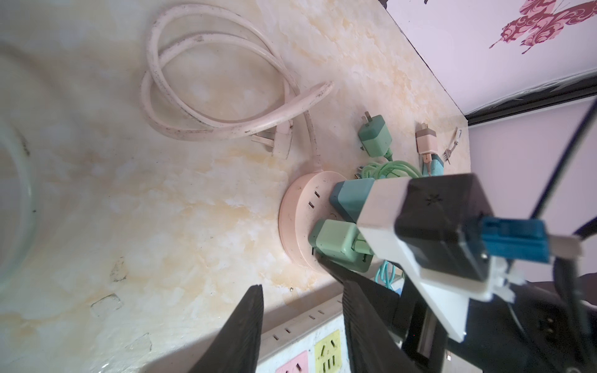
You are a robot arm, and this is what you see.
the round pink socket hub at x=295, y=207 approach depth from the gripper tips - 0.10 m
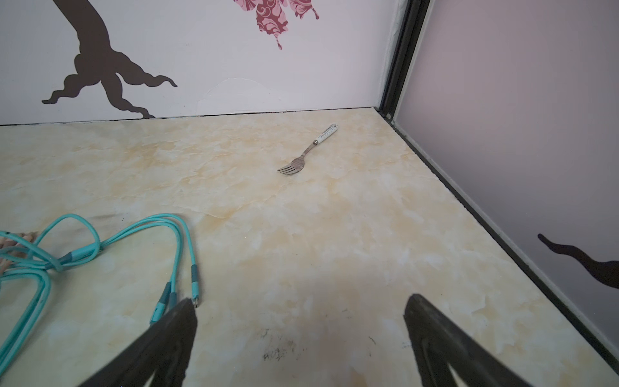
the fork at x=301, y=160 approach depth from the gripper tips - 0.27 m
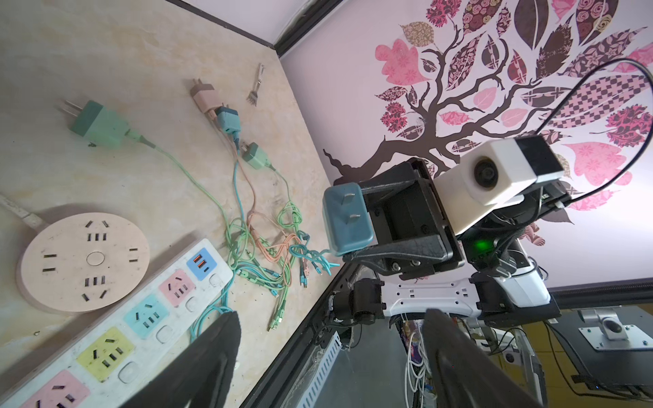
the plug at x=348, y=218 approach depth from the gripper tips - 0.07 m
